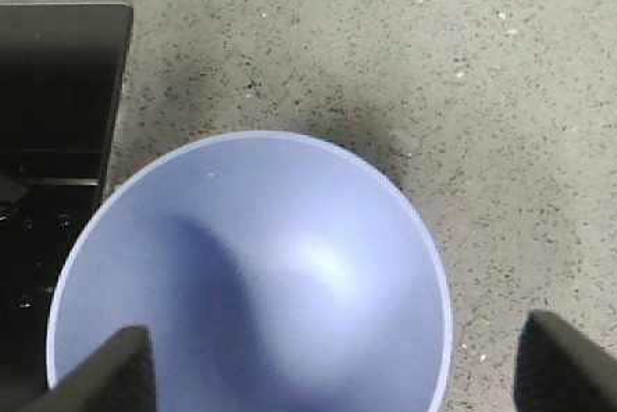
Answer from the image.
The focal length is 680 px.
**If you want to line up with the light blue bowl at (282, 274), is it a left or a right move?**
Left.

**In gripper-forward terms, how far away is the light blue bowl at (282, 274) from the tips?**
18.1 centimetres.

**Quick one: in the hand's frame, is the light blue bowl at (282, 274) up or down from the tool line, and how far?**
Down 7.9 centimetres.

